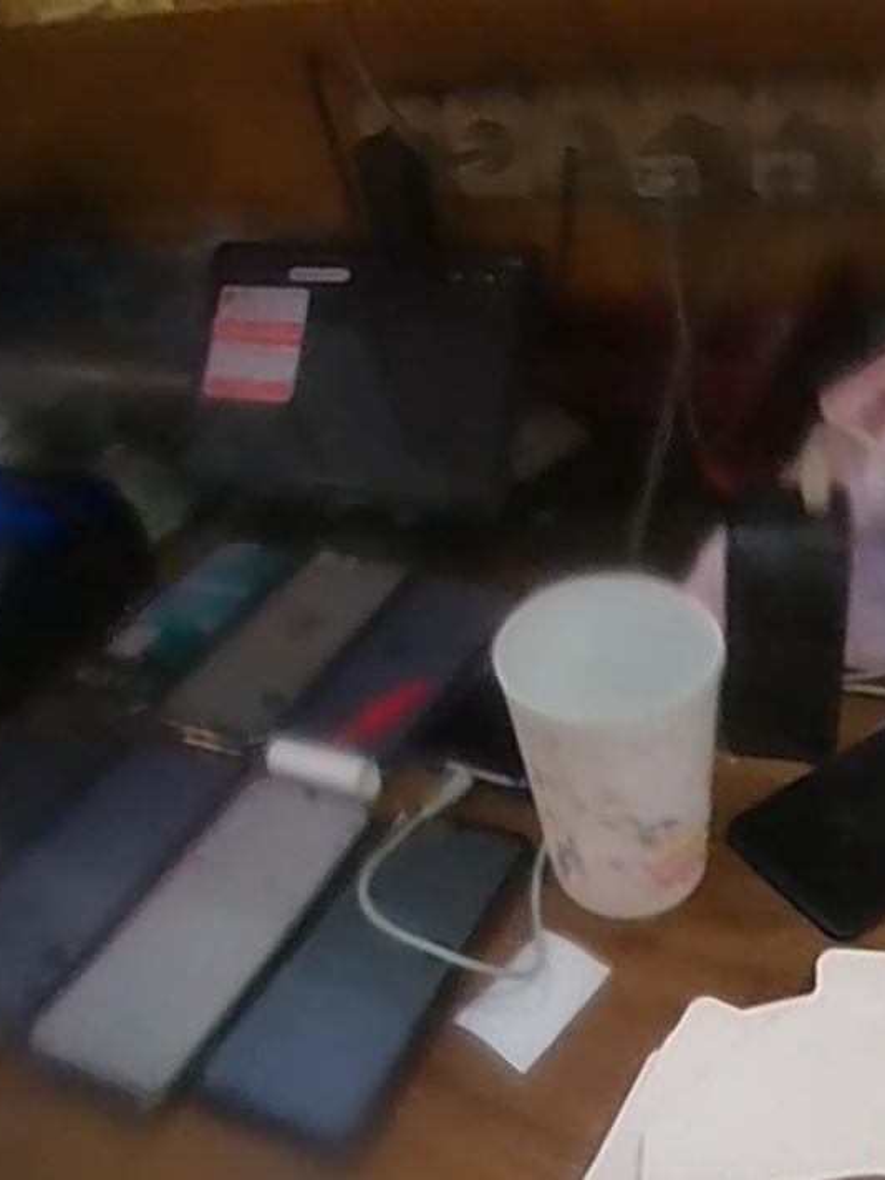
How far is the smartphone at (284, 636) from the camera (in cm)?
64.6
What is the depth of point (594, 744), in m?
0.408
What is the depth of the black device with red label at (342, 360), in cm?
73.6
